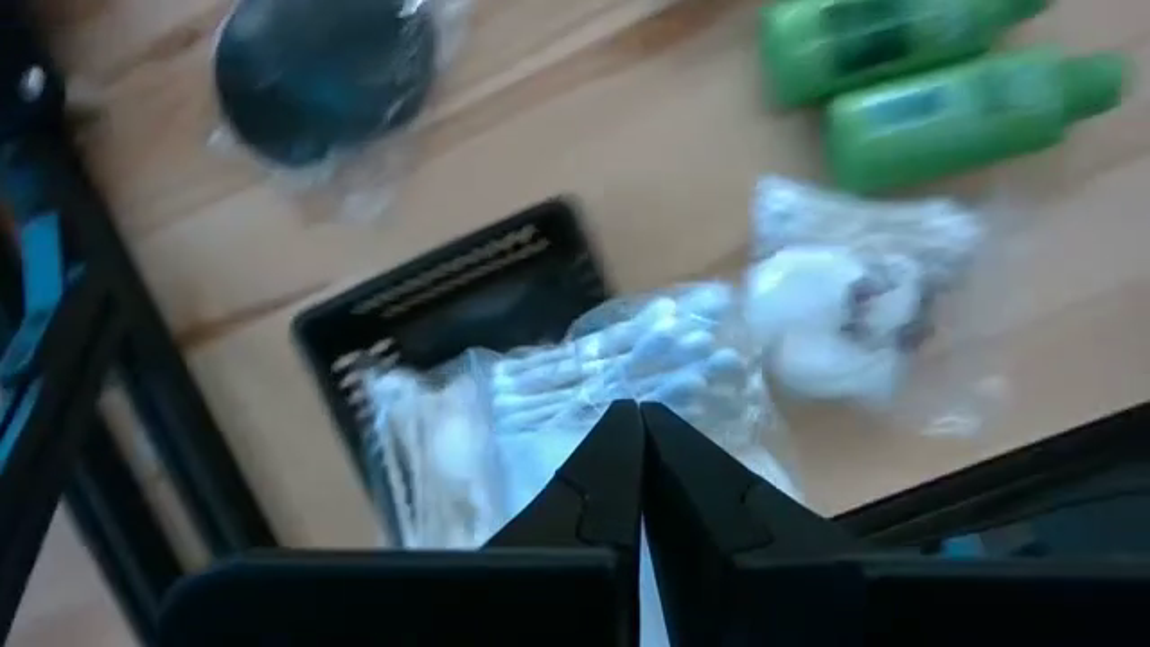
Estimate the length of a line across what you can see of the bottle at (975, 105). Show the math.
Actual size ≈ 3.7 cm
Edges: (965, 63), (990, 162)
Size in the image = √((990 − 965)² + (162 − 63)²) = 102 px
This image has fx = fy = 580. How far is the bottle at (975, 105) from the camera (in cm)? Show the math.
Distance from the camera = focal length × actual size / size in the image = 580 × 3.7 / 102 = 21.0 cm
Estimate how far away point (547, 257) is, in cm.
21.2
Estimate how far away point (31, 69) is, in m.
0.24
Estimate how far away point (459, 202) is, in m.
0.25
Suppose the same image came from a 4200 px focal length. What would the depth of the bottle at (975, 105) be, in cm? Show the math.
Distance from the camera = focal length × actual size / size in the image = 4200 × 3.7 / 102 = 152.4 cm
